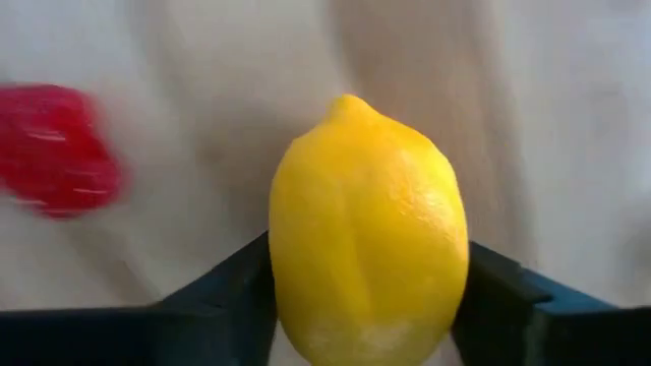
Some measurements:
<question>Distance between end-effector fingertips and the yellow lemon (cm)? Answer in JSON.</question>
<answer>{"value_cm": 4.1}</answer>
